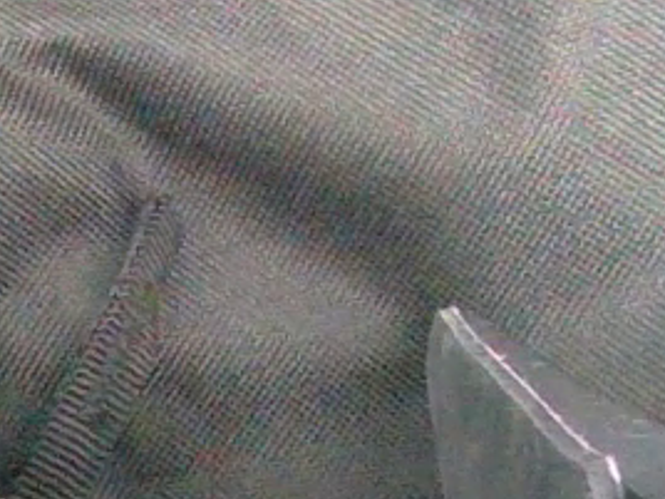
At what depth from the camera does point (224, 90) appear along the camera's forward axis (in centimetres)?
14.7

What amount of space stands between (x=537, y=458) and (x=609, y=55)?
6.6 cm

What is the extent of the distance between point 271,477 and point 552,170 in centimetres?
5.9

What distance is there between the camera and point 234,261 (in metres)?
0.15

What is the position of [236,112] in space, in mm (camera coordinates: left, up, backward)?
(14, 19, -148)

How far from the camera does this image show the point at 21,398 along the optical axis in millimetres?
149

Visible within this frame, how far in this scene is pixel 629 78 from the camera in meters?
0.15

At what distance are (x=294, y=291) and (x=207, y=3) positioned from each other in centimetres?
4.2

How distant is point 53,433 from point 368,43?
70 millimetres

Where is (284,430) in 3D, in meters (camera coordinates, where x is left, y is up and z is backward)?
(0.007, -0.026, -0.156)

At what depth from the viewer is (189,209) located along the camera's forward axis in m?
0.15

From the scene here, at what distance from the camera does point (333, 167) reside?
0.15 metres

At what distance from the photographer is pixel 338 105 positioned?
147 mm

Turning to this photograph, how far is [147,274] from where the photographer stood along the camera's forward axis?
5.87 inches

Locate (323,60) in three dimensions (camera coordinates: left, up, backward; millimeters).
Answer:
(2, 26, -147)

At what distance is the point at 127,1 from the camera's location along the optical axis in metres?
0.15

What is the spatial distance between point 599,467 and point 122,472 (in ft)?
0.27
